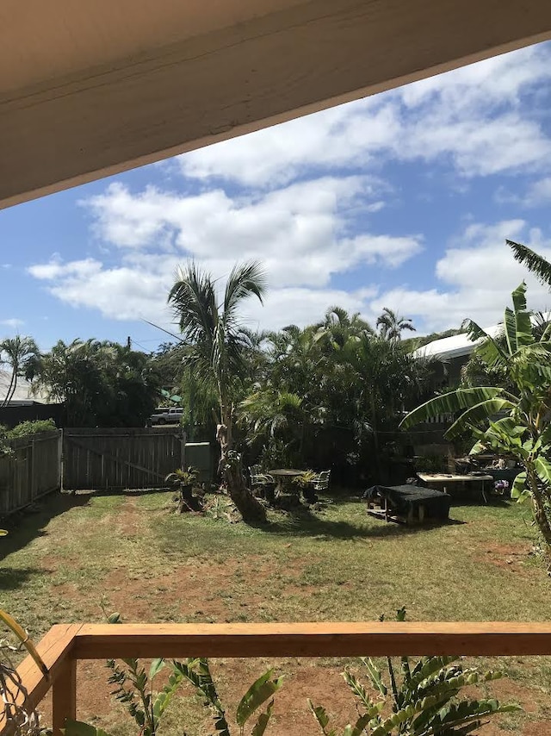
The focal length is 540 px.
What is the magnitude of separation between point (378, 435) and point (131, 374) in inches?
451

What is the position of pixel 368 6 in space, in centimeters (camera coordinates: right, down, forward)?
(22, -86, 129)

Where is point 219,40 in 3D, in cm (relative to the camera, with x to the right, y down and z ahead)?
(-13, -77, 127)

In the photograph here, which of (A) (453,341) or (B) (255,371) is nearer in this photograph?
(B) (255,371)

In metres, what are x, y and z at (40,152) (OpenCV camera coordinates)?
(-0.54, -0.49, 1.24)

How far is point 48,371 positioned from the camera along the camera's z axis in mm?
20734

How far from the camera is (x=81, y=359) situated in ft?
66.5

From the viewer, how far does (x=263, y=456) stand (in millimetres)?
13438

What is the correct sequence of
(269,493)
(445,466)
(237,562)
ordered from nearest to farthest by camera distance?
1. (237,562)
2. (269,493)
3. (445,466)

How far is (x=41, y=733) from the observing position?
115 centimetres

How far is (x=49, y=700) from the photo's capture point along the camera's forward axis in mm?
3523

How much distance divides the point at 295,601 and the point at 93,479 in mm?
8868

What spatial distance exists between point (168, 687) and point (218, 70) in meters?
1.95

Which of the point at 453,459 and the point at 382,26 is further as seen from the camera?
the point at 453,459

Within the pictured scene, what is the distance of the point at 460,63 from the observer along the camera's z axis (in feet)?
4.37

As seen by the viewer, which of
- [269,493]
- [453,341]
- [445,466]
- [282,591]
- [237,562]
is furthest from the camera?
[453,341]

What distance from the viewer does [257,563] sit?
7.23m

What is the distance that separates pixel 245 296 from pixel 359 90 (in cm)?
899

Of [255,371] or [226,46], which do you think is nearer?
[226,46]

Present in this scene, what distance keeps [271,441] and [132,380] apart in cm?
1008

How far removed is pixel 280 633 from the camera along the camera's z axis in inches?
66.7

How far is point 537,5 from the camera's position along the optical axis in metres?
1.31

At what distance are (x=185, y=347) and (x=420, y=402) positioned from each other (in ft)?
24.5
